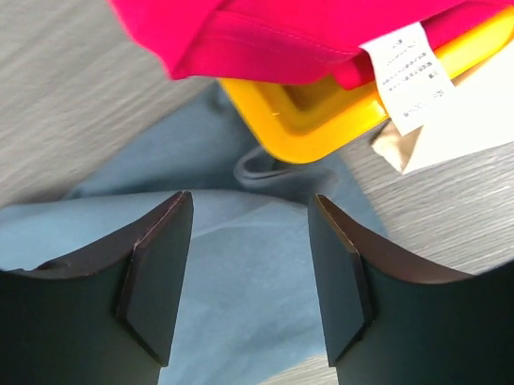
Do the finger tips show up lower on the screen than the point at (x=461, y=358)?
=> no
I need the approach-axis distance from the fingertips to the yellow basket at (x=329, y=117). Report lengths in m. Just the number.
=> 0.030
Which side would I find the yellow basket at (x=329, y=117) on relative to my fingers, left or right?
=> right
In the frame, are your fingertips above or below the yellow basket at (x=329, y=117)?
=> below
